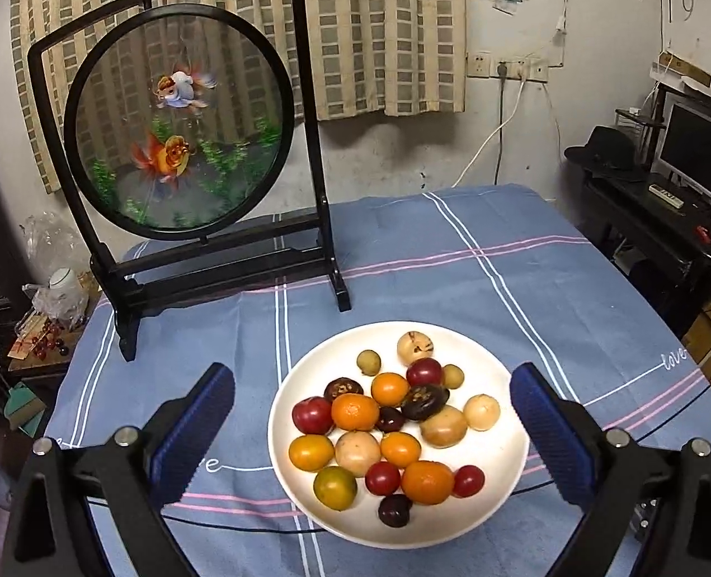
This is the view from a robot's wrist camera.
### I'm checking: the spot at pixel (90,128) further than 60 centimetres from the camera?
no

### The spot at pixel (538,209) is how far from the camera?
~59.2 centimetres

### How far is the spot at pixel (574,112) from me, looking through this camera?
~99.9 centimetres

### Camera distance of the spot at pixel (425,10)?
~68.9 centimetres

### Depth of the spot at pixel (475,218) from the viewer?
~57.5 centimetres

